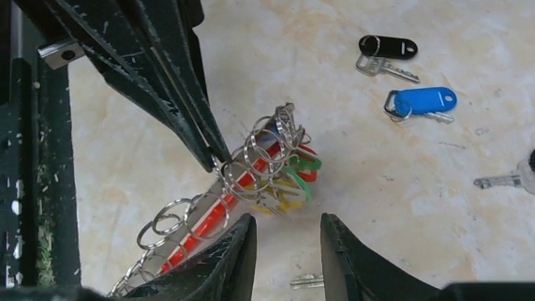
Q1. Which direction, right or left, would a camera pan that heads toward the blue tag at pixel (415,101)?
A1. right

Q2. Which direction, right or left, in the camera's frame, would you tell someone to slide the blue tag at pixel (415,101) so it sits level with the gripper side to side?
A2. left

